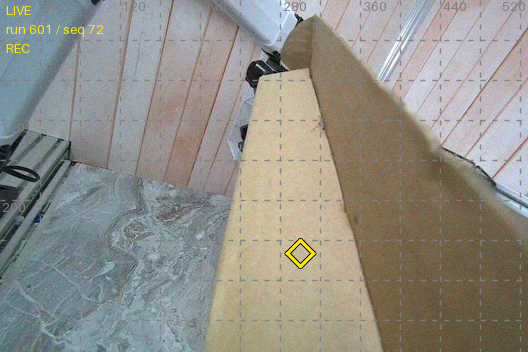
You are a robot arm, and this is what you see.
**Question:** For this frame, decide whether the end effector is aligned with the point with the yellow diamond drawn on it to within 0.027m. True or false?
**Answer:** False

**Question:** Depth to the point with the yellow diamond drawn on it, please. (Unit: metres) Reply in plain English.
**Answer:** In camera coordinates, the point with the yellow diamond drawn on it has a depth of 0.078m.

